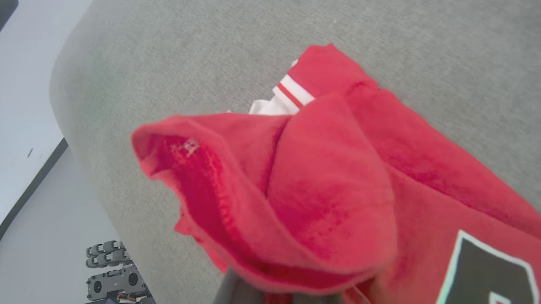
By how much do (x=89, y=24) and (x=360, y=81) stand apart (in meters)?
0.399

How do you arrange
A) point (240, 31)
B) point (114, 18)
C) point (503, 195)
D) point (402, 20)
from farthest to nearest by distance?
point (114, 18) > point (240, 31) > point (402, 20) > point (503, 195)

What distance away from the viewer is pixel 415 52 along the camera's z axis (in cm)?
16.0

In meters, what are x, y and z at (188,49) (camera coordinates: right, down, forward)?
(-0.084, -0.105, 0.250)

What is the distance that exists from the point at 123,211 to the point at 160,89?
5.32 inches

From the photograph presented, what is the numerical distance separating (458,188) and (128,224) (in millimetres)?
281

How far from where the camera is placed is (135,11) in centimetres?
30.8

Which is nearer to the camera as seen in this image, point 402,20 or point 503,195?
point 503,195

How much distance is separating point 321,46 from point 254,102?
6.6cm

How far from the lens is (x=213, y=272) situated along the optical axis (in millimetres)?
193

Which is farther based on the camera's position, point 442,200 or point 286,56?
point 286,56

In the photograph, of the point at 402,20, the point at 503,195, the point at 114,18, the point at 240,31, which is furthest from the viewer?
the point at 114,18

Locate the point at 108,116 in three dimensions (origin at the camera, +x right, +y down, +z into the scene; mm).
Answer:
(-194, -42, 290)

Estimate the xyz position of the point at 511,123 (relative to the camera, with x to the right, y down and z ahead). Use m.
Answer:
(0.137, -0.017, 0.131)

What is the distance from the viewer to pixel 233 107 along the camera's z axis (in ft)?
0.686

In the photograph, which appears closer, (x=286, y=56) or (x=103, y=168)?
(x=286, y=56)

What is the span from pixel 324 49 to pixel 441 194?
0.122m

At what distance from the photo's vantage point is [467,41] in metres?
0.151

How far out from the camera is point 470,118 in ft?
0.456

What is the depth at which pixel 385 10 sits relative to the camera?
176mm

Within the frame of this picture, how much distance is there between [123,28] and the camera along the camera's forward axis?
1.009ft

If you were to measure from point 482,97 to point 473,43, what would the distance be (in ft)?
0.126

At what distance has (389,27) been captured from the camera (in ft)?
0.561
